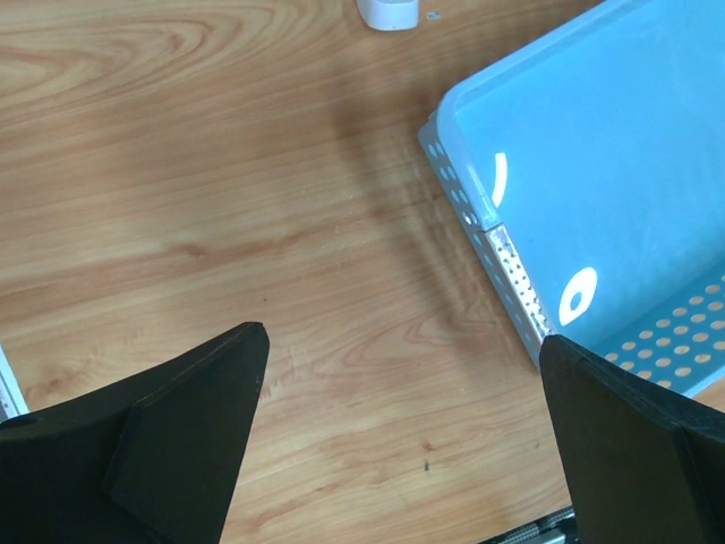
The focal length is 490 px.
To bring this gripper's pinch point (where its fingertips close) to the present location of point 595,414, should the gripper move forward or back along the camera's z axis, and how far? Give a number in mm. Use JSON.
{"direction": "back", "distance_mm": 47}

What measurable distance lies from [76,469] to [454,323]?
272mm

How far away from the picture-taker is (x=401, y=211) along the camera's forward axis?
0.306 m

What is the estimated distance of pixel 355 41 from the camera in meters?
0.288

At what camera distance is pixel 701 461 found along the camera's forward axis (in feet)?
0.211

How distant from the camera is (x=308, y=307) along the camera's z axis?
1.005 ft

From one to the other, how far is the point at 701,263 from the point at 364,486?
29.2 centimetres

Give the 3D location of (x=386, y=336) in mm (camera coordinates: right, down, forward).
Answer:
(16, 41, 316)

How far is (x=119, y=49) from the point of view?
272 mm

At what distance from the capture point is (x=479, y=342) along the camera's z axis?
32.6 cm

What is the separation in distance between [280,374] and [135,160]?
14.9 centimetres

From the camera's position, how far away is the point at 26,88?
26.9 centimetres

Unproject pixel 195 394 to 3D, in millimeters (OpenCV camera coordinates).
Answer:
(-34, 26, 104)

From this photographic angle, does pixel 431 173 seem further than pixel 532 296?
Yes

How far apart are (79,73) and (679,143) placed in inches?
14.80

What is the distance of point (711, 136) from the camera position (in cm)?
32.8

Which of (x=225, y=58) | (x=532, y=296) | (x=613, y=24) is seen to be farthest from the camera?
(x=613, y=24)

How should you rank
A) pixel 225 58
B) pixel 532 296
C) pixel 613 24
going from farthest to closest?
pixel 613 24 → pixel 225 58 → pixel 532 296

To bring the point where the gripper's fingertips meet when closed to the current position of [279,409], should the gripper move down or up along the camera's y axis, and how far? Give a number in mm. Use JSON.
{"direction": "down", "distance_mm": 67}

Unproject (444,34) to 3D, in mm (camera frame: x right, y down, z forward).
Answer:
(50, -144, 295)

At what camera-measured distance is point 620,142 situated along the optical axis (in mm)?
319

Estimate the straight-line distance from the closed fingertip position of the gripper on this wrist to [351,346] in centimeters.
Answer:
16.8

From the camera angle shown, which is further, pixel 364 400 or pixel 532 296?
pixel 364 400

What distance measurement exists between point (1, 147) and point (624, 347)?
0.392 meters

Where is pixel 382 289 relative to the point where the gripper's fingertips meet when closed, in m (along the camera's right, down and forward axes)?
(0.002, -0.009, 0.162)

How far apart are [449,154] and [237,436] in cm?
15.0
